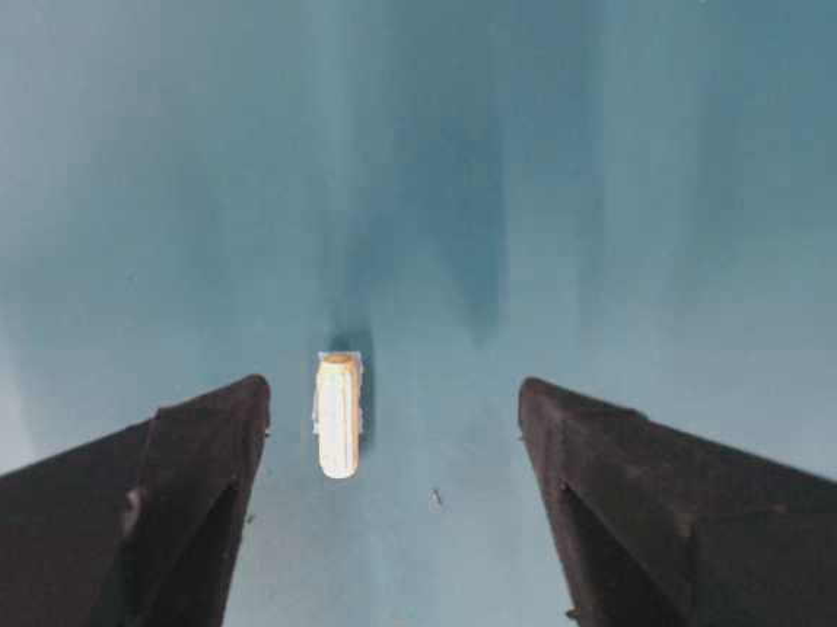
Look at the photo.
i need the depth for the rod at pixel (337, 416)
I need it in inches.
Around 7.2in
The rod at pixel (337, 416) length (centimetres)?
Around 2.5cm
